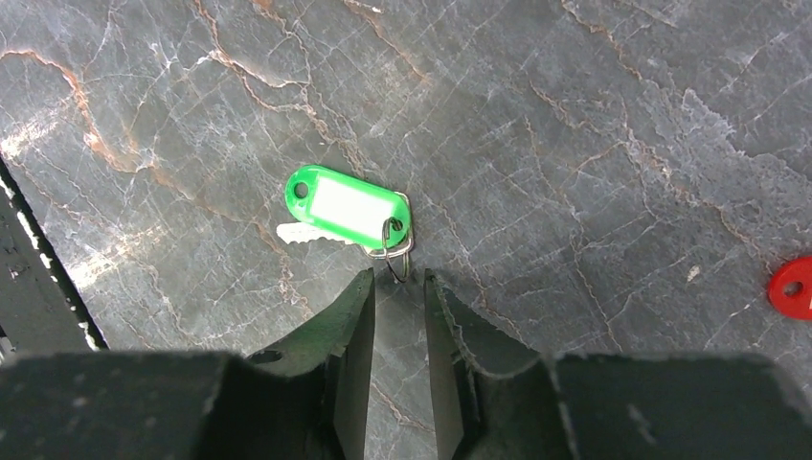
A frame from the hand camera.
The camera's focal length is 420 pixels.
### If the red tag at [790, 283] were shoved straight toward the green tag at [348, 206], which way would it slide in the camera's view, left or right?
left

### If you rotated this photo by 180 degrees, would the green tag at [348, 206] be the lower of the two, compared with the red tag at [790, 283]?
yes

### Suppose the image is mirrored across its vertical midline. Is the red tag at [790, 283] then left or right of centre?
left

